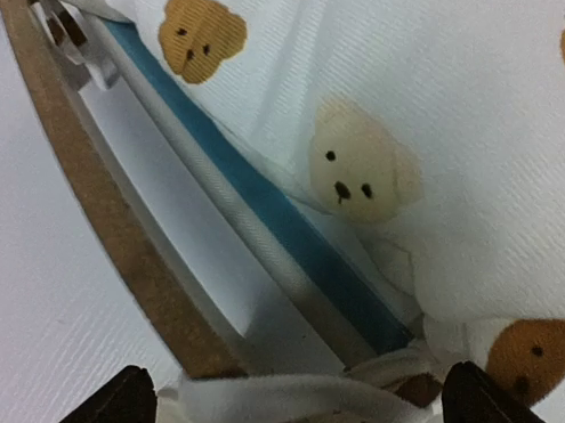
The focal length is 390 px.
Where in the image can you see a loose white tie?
(288, 397)

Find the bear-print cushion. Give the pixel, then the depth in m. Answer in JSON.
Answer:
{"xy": [459, 89], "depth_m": 0.086}

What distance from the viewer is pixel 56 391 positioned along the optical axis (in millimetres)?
208

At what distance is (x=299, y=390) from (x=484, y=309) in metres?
0.048

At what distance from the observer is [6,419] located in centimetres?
19.7

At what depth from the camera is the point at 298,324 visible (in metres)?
0.232

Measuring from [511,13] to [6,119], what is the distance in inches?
13.88

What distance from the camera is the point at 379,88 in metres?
0.095

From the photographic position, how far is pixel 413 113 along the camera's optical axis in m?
0.091

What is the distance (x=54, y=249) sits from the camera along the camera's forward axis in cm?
23.9

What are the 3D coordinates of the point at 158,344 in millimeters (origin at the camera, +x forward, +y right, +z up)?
(224, -76, -82)

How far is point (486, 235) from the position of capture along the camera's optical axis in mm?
83

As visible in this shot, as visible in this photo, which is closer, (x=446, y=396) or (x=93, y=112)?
(x=446, y=396)

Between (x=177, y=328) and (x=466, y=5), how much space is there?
4.45 inches

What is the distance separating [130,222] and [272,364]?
0.504 ft

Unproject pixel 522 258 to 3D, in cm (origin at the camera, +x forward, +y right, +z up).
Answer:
(7.8, 5.4, -1.1)

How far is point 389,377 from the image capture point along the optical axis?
108mm

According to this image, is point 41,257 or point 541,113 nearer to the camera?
point 541,113

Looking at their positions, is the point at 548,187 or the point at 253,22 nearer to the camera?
the point at 548,187
